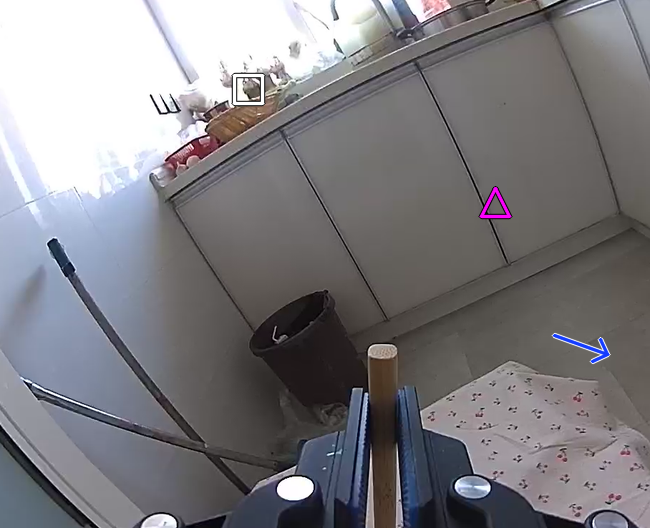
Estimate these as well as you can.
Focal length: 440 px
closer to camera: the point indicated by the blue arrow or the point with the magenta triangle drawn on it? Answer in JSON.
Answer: {"estimate": "point indicated by the blue arrow"}
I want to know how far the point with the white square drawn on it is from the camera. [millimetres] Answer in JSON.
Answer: {"estimate_mm": 1658}
